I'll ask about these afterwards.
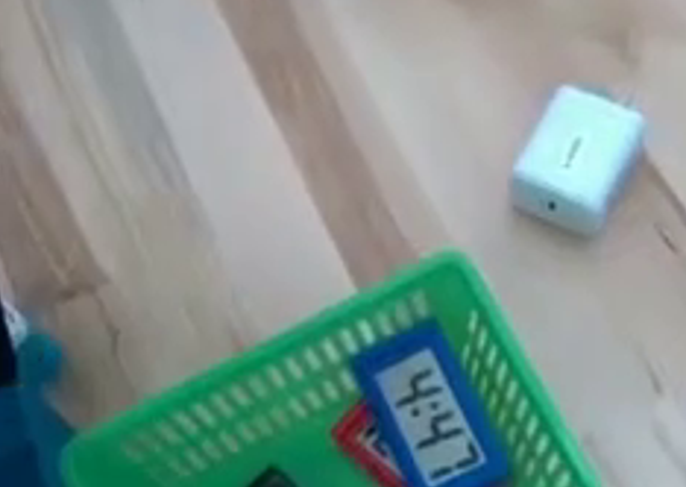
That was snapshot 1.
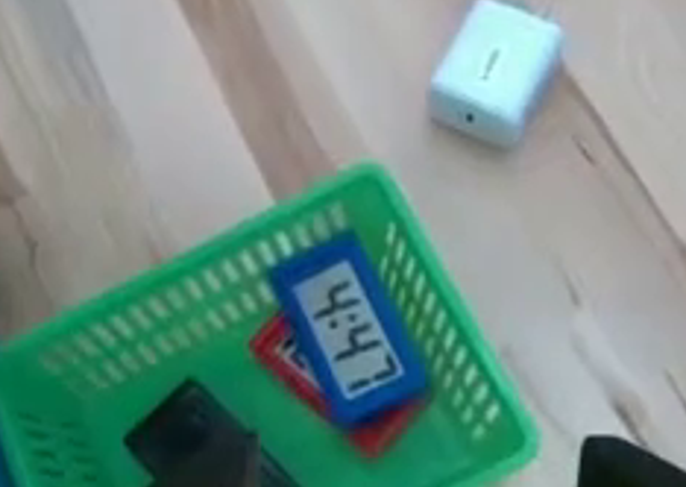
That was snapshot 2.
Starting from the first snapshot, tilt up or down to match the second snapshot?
down
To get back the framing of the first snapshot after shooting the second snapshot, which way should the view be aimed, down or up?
up
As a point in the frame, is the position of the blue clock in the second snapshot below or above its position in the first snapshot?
above
